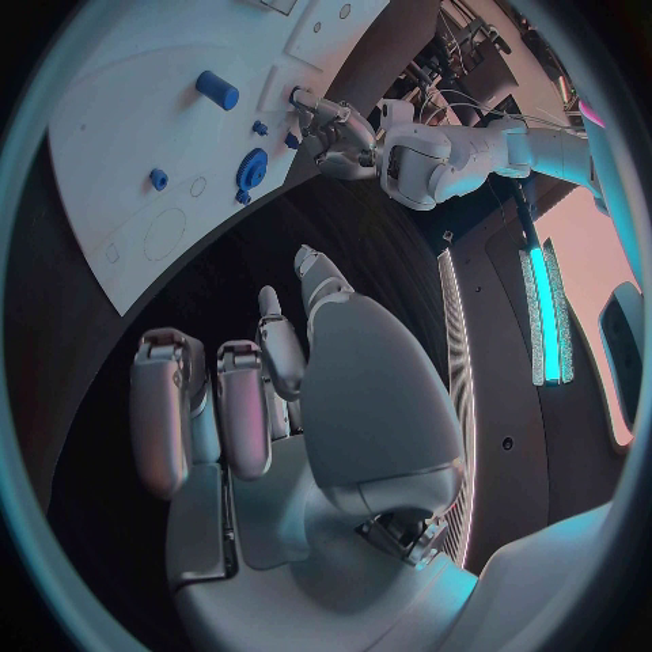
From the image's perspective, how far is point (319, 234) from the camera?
0.847 m

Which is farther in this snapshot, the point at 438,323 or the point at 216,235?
the point at 438,323

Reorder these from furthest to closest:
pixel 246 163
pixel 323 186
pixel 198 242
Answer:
pixel 323 186 → pixel 198 242 → pixel 246 163

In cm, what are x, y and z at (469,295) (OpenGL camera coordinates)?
(155.5, 24.5, -153.4)

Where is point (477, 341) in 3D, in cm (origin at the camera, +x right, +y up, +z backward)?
(137.0, -11.8, -125.0)

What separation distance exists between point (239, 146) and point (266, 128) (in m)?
0.043

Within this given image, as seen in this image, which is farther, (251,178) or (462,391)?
(462,391)

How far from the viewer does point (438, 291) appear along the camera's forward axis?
1818 mm

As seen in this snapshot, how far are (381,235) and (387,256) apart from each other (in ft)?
0.515

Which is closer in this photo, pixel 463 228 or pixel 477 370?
pixel 477 370

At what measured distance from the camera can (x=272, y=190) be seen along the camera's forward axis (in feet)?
1.305

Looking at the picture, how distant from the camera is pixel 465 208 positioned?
1792mm

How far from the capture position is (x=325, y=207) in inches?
37.65

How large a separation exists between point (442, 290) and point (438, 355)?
38.52 inches

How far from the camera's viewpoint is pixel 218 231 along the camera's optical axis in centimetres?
30.6

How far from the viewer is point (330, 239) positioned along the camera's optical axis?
0.893 metres

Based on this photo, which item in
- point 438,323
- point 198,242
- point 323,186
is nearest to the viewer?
point 198,242

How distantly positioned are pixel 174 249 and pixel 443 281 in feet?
8.305

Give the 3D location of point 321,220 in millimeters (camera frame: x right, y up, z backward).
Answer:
(5, 429, -890)

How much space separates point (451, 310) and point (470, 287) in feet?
0.993

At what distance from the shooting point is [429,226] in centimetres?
212.6

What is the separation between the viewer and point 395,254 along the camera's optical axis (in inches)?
54.12

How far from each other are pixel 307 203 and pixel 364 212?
2.013 feet
